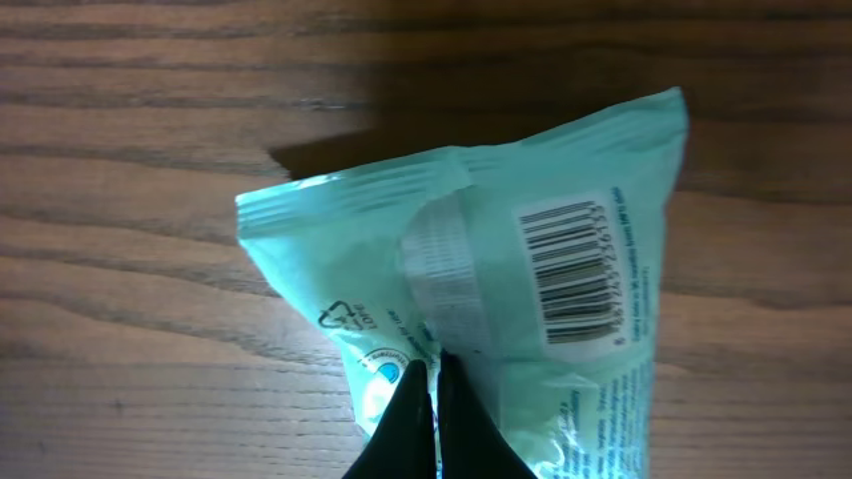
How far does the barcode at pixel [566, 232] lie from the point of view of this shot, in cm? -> 8.6 cm
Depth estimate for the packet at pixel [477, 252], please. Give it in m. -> 0.089 m
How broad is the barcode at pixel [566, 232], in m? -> 0.017 m
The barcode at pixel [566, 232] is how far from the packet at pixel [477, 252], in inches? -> 0.7 in
